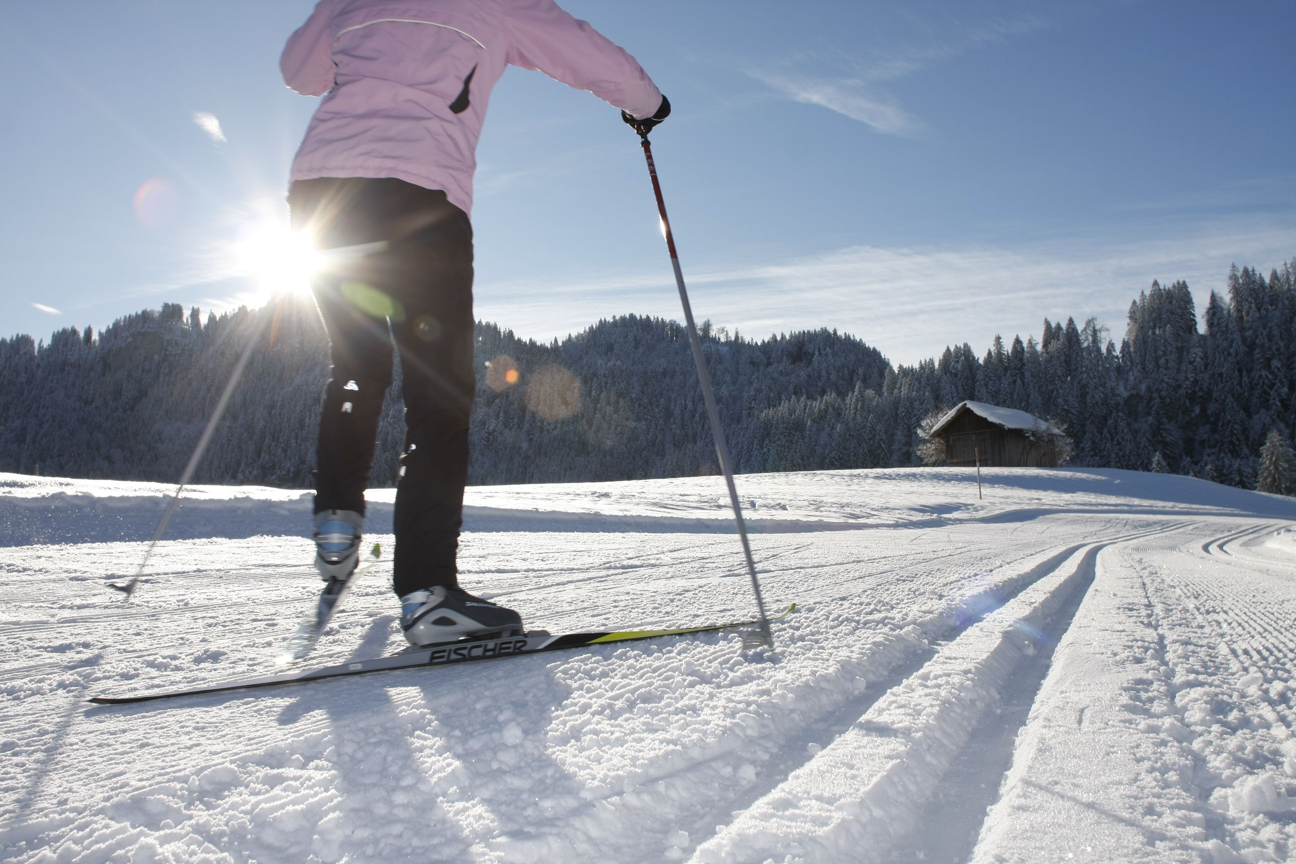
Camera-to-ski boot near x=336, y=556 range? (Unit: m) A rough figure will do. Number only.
2.0
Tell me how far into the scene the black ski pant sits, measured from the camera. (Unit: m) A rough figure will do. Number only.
1.9
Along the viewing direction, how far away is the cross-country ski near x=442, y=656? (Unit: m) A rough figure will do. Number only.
1.6
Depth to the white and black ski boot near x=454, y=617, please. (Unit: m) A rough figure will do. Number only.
1.7
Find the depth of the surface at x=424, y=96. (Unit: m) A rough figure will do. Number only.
1.9
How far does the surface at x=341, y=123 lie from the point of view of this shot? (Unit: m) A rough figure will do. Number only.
1.9
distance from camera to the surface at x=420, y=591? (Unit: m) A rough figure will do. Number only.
1.7
